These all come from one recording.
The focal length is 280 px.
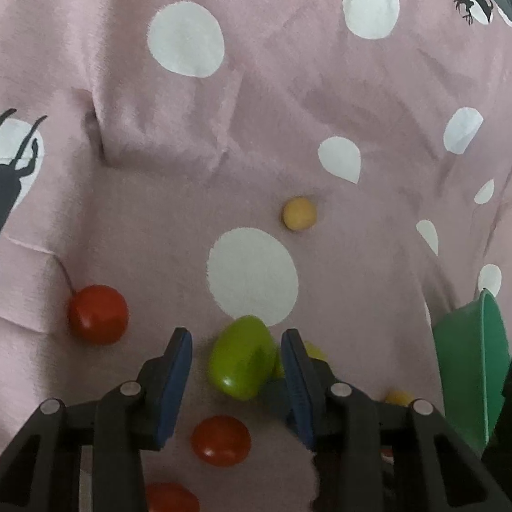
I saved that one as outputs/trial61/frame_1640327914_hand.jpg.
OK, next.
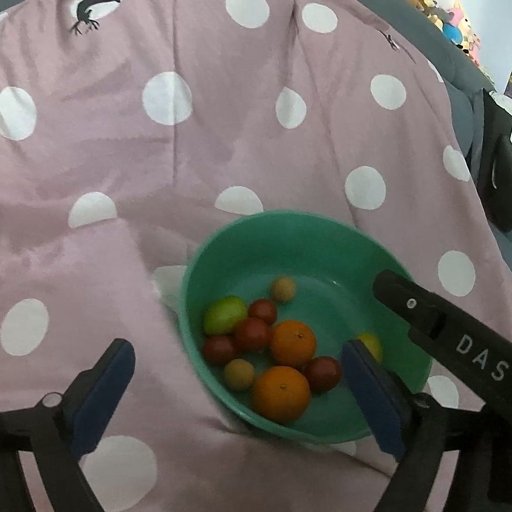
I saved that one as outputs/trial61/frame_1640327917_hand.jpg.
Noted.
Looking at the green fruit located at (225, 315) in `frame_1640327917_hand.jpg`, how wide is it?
Just about 2.7 cm.
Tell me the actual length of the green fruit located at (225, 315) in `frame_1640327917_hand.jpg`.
I'd put the green fruit located at (225, 315) in `frame_1640327917_hand.jpg` at 4.5 cm.
